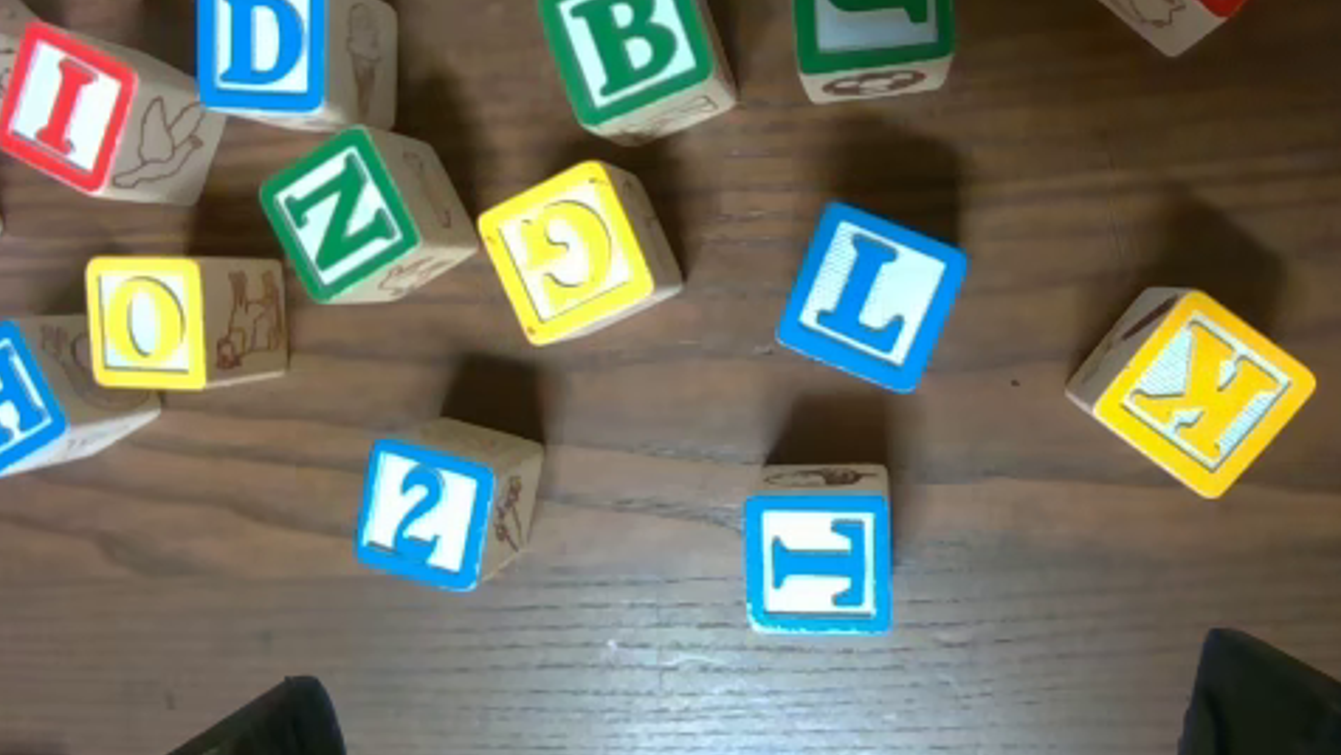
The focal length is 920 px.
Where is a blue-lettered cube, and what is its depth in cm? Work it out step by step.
Position in the image: (874, 294)
Endpoints: (844, 371), (900, 229)
Size in the image = √((900 - 844)² + (371 - 229)²) = 153 px
True size ≈ 3.0 cm
Depth = focal length × true size / size in the image = 920 × 3.0 / 153 = 18.0 cm
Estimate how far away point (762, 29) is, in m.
0.21
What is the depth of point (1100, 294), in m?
0.20
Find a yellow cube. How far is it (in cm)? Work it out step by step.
Position in the image: (573, 235)
Endpoints: (546, 181), (612, 321)
Size in the image = √((612 - 546)² + (321 - 181)²) = 155 px
True size ≈ 3.2 cm
Depth = focal length × true size / size in the image = 920 × 3.2 / 155 = 19.0 cm
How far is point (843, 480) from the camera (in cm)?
19.7
